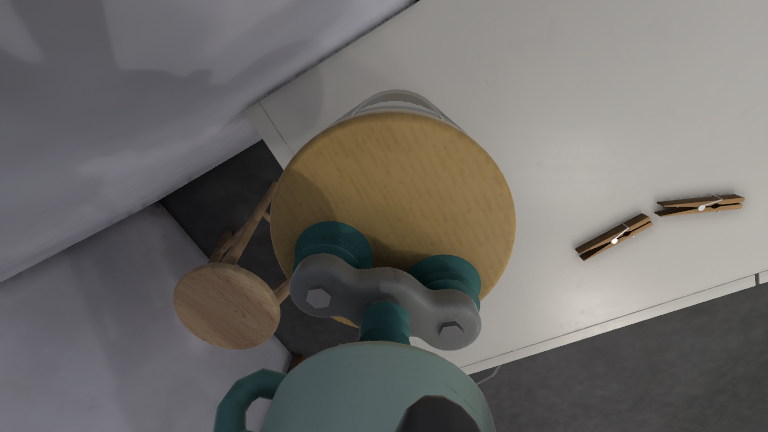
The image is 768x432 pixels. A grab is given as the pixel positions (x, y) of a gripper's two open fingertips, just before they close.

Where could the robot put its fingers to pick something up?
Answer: [[603, 224], [616, 247]]

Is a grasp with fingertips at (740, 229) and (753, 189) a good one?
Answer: No

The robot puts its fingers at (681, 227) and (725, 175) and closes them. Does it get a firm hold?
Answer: Yes

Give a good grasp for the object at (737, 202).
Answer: [[690, 219], [700, 187]]

